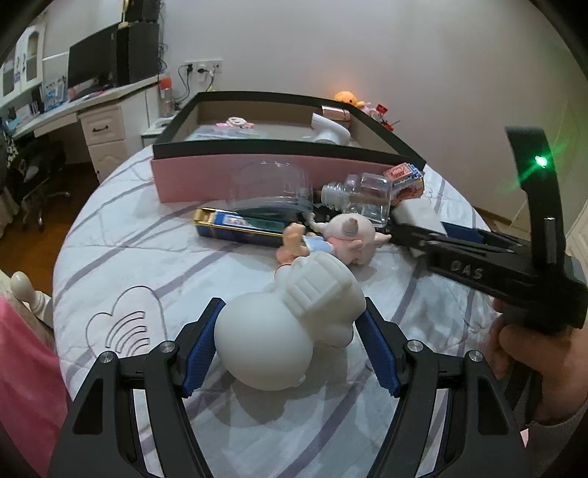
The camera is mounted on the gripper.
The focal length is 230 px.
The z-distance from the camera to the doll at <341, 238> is 150mm.
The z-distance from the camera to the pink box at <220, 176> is 183mm.
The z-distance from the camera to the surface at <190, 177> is 177mm.
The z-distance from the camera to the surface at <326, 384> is 104mm.
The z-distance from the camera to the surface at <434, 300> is 153mm.
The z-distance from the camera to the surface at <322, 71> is 1053mm.
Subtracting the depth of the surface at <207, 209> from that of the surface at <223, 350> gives -80mm.
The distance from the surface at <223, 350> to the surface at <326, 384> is 62mm.
